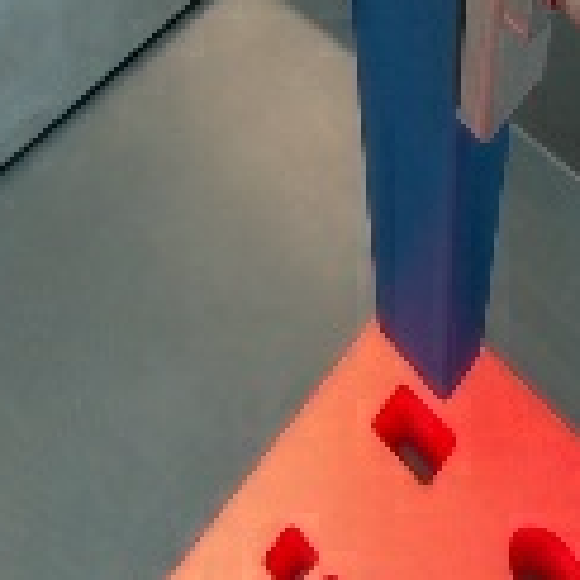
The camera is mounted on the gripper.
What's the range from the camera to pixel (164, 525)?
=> Somewhere near 0.402 m.
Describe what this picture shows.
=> A long blue bar is held upright over a red board with holes in it, with a plain grey surface around them.
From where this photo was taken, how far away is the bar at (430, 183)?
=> 0.165 m from the camera.
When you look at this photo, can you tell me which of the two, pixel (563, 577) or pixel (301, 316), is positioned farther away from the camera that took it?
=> My answer is pixel (301, 316).
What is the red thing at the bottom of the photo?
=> It is a flat red board with holes cut in it.
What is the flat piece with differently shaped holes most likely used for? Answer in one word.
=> Sorting
